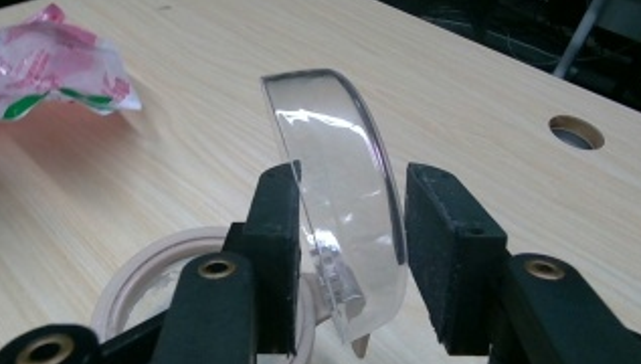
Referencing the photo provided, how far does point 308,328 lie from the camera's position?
0.157 m

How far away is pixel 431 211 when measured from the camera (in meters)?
0.087

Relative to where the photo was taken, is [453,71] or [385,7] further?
[385,7]

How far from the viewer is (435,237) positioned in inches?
3.33

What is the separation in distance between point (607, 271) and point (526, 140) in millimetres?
135

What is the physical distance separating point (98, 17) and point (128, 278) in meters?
0.417

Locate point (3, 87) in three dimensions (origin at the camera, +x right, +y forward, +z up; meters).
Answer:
(-0.208, 0.281, 0.062)

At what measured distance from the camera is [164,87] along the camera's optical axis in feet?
1.304

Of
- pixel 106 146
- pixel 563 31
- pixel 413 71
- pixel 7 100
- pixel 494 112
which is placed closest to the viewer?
pixel 7 100

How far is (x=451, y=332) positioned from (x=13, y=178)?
33.6cm

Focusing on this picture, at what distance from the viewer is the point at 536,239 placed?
315 mm

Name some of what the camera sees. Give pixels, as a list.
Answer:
- clear round lid (342,193)

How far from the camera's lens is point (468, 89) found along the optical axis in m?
0.441

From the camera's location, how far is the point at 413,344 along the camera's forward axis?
25.4 centimetres

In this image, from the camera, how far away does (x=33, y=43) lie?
12.83 inches

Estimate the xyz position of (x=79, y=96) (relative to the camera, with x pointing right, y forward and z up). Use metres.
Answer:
(-0.156, 0.280, 0.056)

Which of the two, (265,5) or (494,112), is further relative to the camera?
(265,5)

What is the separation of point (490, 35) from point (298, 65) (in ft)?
5.407
